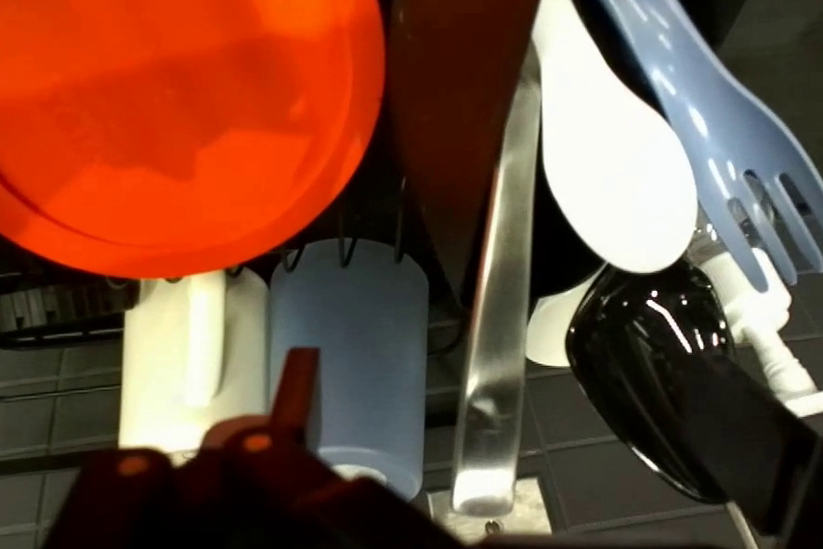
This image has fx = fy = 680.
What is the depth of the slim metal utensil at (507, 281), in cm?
17.0
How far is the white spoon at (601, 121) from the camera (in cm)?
16.6
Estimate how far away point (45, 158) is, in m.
0.23
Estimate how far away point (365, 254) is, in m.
0.34
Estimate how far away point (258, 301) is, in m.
0.35
